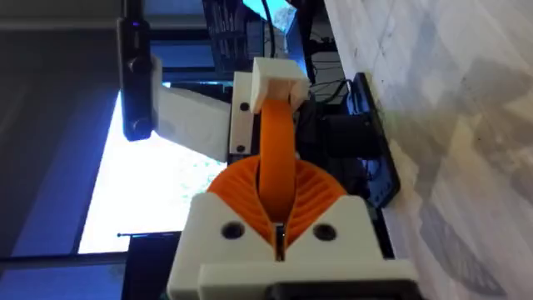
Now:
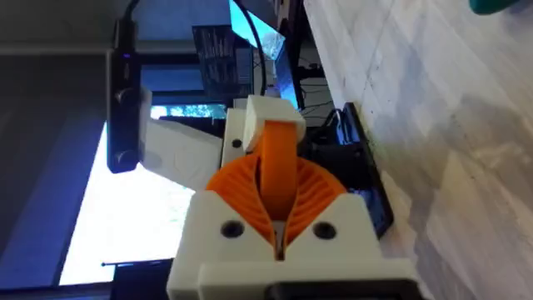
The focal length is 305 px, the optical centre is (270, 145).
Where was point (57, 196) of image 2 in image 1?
[74, 169]
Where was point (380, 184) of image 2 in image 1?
[388, 153]
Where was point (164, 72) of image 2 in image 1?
[174, 48]
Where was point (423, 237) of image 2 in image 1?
[428, 203]
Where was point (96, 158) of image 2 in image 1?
[110, 132]
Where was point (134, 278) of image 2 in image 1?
[147, 249]
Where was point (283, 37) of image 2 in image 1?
[295, 9]
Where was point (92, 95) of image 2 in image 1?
[103, 71]
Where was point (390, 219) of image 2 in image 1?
[396, 186]
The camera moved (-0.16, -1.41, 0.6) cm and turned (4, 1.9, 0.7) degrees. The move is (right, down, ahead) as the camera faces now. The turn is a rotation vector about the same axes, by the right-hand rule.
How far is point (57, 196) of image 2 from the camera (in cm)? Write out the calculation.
In image 1: (74, 169)
Lens distortion: small
Without the rotation = (74, 169) rotated by (-4, -1.9, -0.7) degrees = (58, 194)
Parallax in y = 194 - 196 = -2 px, too small to triangulate
Depth ≈ 219.5 cm
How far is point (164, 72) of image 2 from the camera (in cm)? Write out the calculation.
In image 1: (174, 48)
Lens distortion: small
Without the rotation = (174, 48) rotated by (-4, -1.9, -0.7) degrees = (164, 71)
Parallax in y = 71 - 72 = -1 px, too small to triangulate
Depth ≈ 333.6 cm
